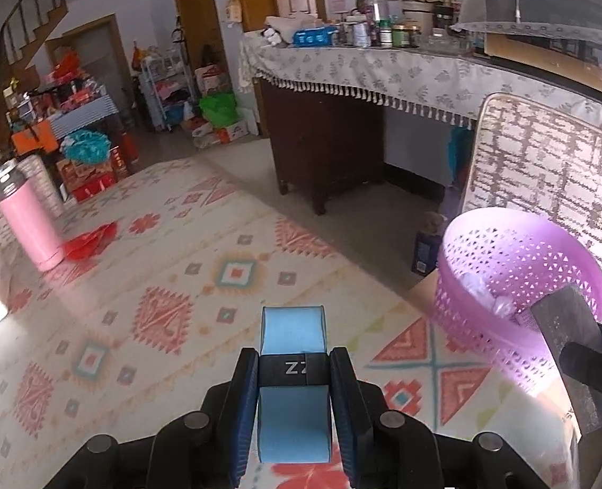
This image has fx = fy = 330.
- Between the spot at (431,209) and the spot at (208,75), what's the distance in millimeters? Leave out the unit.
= 2852
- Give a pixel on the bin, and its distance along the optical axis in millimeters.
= (509,260), 388 millimetres
